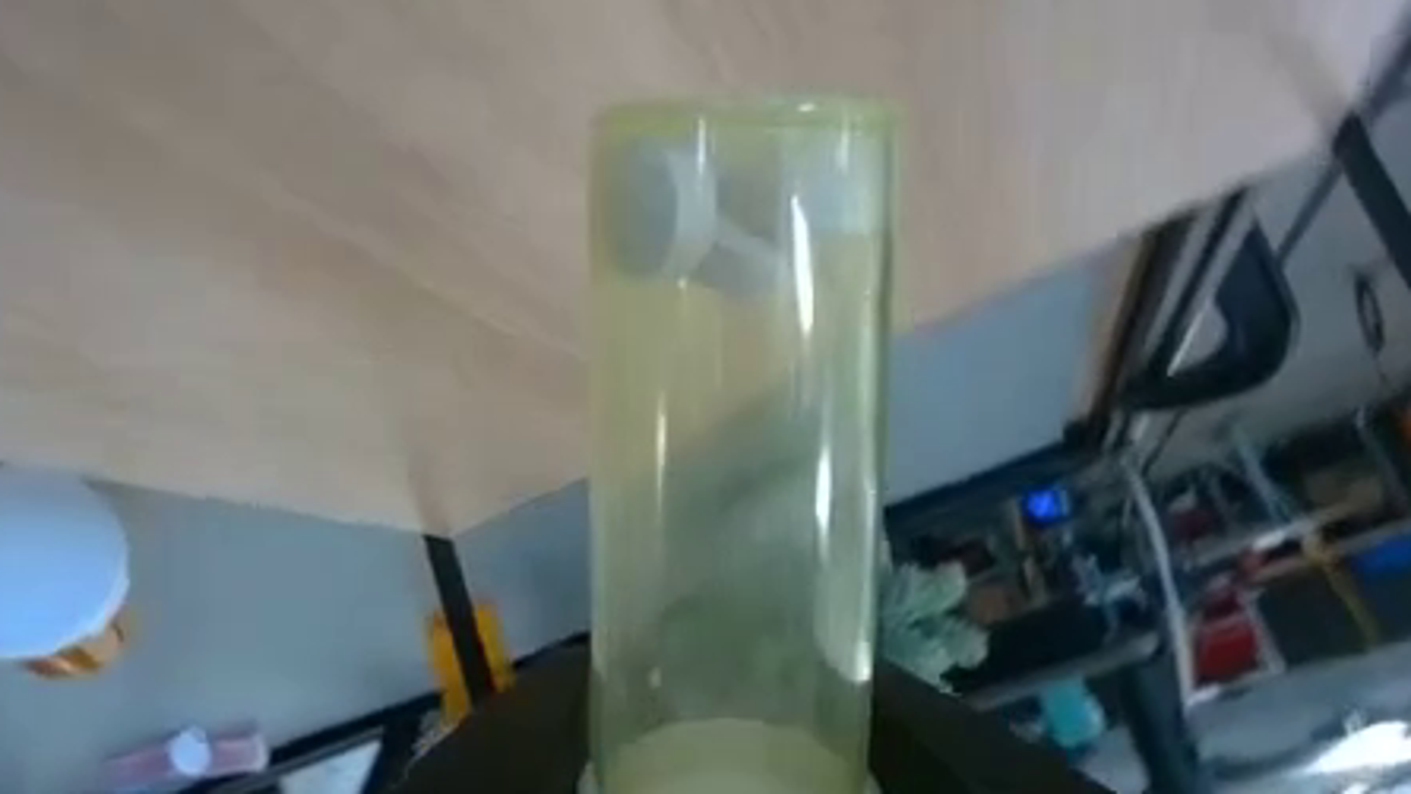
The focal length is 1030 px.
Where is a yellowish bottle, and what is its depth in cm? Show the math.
Pixel: (741, 472)
Endpoints: (593, 525), (881, 525)
Span in the image = 881 − 593 = 288 px
Physical span ≈ 2.3 cm
Distance from the camera = focal length × physical span ÷ span in the image = 1030 × 2.3 ÷ 288 = 8.2 cm
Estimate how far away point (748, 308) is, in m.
0.073
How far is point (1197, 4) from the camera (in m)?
0.128
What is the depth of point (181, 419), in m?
0.148
